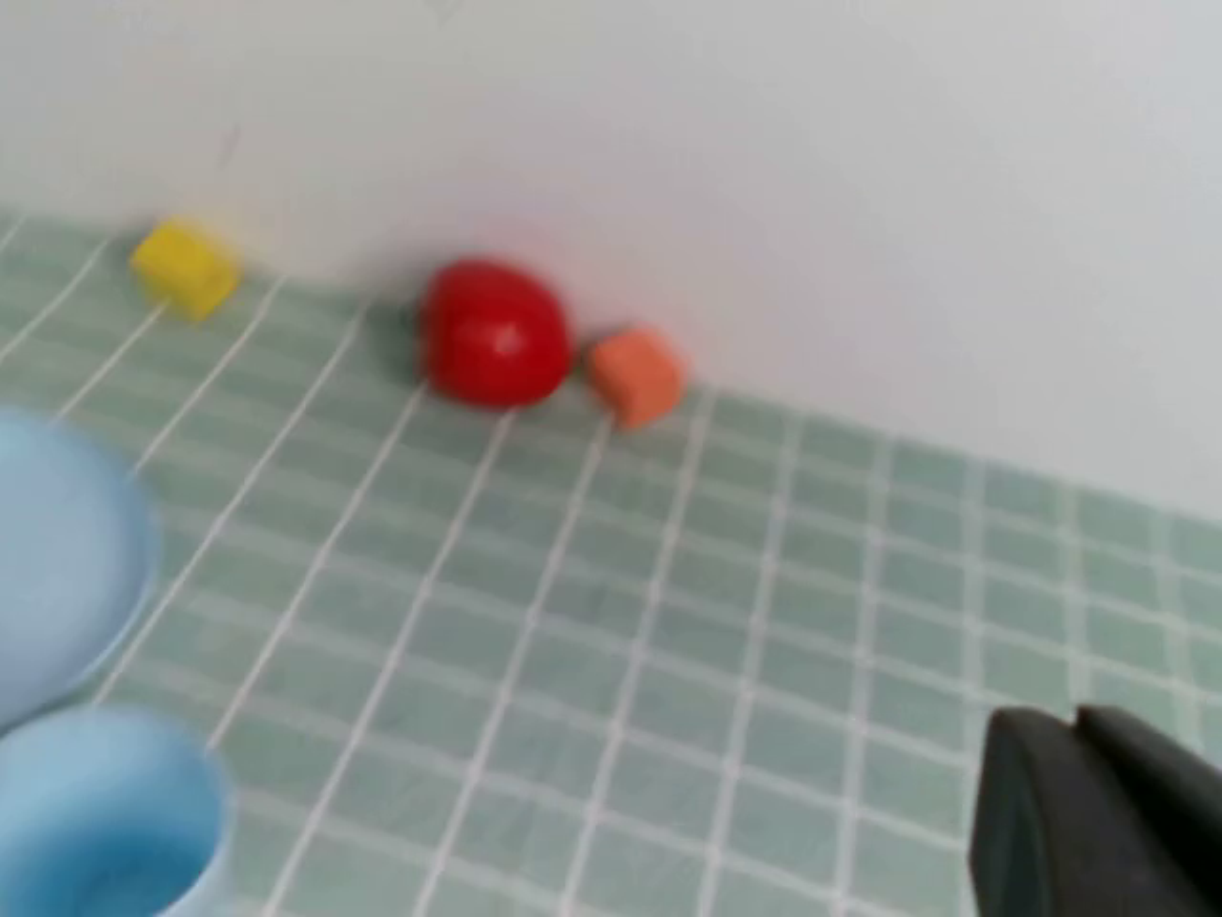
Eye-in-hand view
true distance the red ball located at (499,348) to the orange block located at (634,363) = 8 cm
breadth of the red ball located at (499,348) = 7 cm
the orange block located at (634,363) camera depth = 60 cm
